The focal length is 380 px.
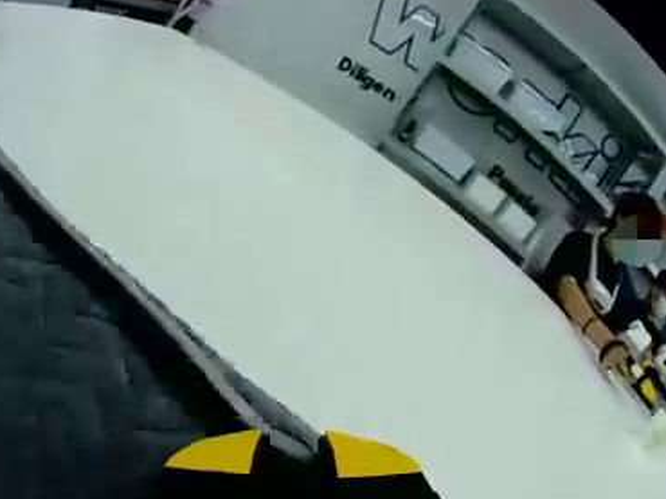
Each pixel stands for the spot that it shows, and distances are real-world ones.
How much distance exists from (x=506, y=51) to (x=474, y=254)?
7.099 feet

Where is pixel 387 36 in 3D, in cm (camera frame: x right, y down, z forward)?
(41.2, -143.8, 229.4)

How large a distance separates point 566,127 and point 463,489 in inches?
106.80

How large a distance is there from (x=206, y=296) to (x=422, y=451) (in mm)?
157

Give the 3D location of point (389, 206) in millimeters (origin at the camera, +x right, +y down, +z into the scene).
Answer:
(88, -66, 584)

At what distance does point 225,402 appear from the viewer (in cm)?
13.2

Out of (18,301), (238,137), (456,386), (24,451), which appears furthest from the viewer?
(238,137)

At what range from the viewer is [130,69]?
443 millimetres

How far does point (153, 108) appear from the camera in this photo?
370mm

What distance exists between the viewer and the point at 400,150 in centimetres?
213.3

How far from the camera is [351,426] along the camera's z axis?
189mm

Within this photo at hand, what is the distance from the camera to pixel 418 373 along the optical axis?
26.6cm

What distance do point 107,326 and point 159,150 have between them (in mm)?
214

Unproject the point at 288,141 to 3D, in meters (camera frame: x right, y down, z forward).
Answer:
(-0.063, -0.161, 0.550)

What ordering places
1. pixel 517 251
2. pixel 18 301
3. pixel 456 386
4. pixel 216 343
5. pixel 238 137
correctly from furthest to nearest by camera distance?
pixel 517 251, pixel 238 137, pixel 456 386, pixel 216 343, pixel 18 301

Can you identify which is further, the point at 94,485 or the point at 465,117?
the point at 465,117

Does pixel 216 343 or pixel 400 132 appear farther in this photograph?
pixel 400 132

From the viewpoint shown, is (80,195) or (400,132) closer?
(80,195)

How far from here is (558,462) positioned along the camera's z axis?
0.289 m

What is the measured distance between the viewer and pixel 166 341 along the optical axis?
0.145m

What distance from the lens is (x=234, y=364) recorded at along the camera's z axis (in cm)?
17.6

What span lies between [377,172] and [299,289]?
20.72 inches

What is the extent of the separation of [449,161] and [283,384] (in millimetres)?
2257
